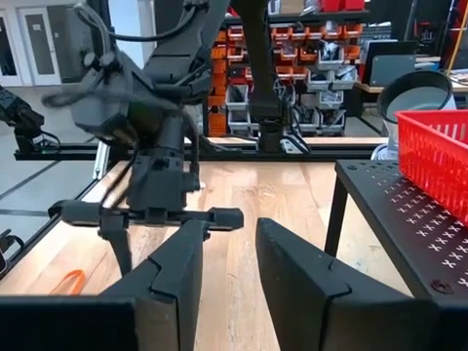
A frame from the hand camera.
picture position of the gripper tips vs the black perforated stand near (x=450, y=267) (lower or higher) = Higher
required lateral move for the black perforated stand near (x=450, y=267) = Right
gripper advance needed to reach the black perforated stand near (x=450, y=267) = 5.7 centimetres
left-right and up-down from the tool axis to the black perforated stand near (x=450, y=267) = Right by 13.7 centimetres, then down by 5.8 centimetres
